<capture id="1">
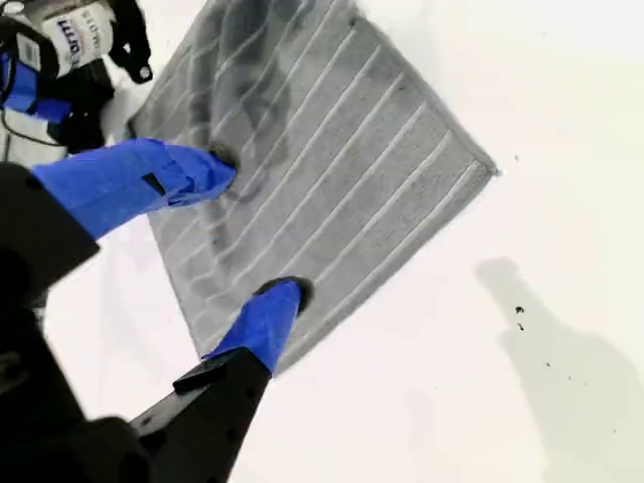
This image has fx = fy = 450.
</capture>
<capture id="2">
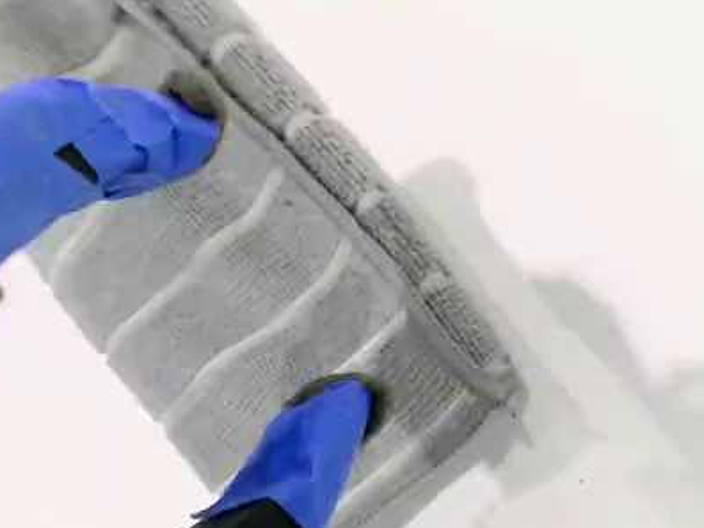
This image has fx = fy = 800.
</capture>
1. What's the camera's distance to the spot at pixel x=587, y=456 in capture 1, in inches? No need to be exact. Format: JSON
{"estimate_in": 8}
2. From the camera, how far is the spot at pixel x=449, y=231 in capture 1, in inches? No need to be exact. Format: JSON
{"estimate_in": 10}
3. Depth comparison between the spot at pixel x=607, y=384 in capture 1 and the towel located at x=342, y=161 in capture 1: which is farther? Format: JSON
{"estimate": "towel located at x=342, y=161 in capture 1"}
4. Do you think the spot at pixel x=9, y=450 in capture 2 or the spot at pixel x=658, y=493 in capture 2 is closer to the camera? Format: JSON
{"estimate": "spot at pixel x=658, y=493 in capture 2"}
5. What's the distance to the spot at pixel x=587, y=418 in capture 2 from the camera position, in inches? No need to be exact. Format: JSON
{"estimate_in": 8}
